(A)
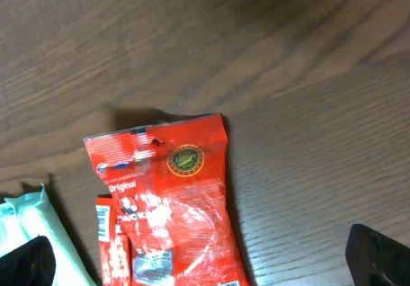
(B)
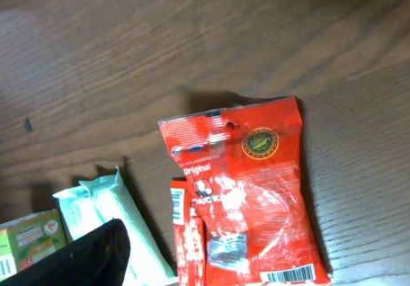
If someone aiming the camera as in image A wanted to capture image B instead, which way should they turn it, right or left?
left

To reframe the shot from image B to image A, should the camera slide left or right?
right

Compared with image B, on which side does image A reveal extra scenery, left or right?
right

